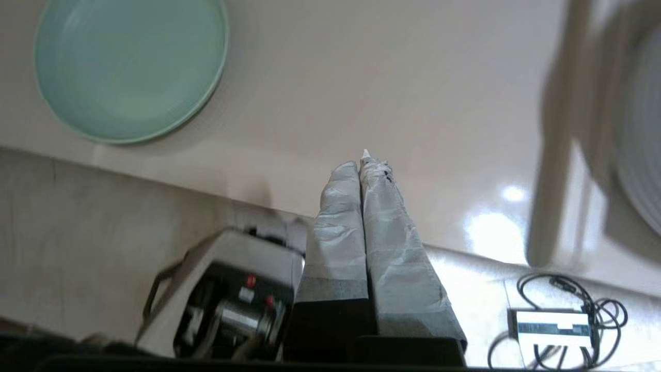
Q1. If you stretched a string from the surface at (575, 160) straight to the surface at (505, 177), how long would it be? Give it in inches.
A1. Estimated: 2.1 inches.

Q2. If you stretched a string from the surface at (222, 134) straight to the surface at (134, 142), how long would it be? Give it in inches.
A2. Estimated: 3.3 inches.

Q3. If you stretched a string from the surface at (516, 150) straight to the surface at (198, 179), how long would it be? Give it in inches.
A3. Estimated: 11.6 inches.

